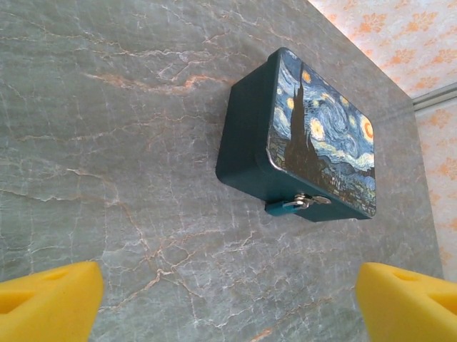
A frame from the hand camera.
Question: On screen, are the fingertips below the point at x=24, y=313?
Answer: No.

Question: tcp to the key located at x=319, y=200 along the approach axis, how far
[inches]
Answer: 6.4 in.

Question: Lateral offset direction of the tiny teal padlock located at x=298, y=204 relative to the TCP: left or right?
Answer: Right.

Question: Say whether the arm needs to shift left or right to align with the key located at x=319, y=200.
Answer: Right.

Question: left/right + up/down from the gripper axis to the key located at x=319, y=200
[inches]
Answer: Right by 3.4 in, down by 2.8 in.

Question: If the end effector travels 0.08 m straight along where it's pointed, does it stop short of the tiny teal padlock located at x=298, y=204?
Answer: Yes.

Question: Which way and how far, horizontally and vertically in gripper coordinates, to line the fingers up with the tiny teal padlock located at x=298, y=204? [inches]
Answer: Right by 2.8 in, down by 3.2 in.

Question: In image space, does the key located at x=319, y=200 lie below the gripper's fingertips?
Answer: No.

